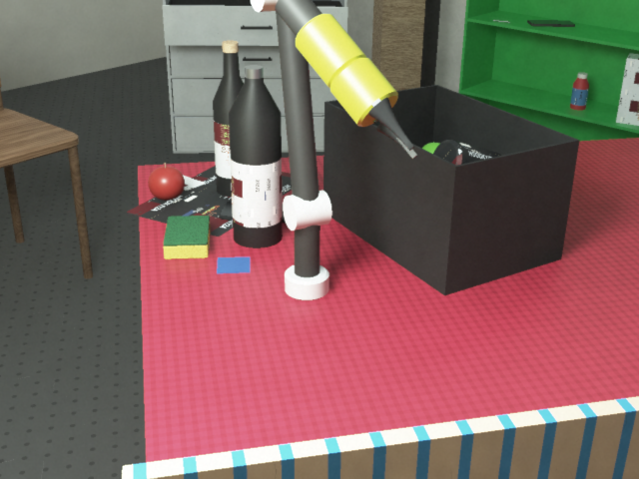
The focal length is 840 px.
### how far between the bottle at pixel <256, 164> and the sponge at pixel <187, 238>
In the real scene, the bottle at pixel <256, 164> and the sponge at pixel <187, 238> are separated by 0.18 m, point to point.

### How far from the camera would you say the sponge at pixel <187, 238> is?
Relative to the camera, the sponge at pixel <187, 238> sits at a depth of 1.44 m.

### distance camera the tile at pixel <234, 264>
Relative to the camera, the tile at pixel <234, 264> sits at a depth of 1.41 m.

### Distance of the bottle at pixel <256, 164> from the lens?
The range from the camera to the bottle at pixel <256, 164> is 1.41 m.

